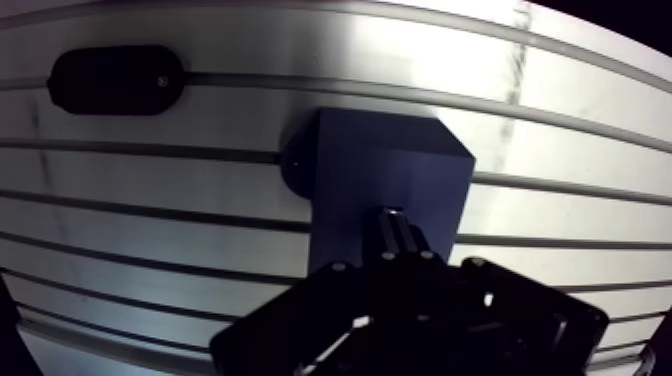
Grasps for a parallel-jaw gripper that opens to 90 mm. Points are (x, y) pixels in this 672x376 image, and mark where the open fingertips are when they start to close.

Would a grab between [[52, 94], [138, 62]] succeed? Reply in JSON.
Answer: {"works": false, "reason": "finger_hits_object"}

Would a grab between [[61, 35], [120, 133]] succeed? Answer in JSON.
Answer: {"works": true}

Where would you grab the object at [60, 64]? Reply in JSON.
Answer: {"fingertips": [[98, 28], [100, 128]]}

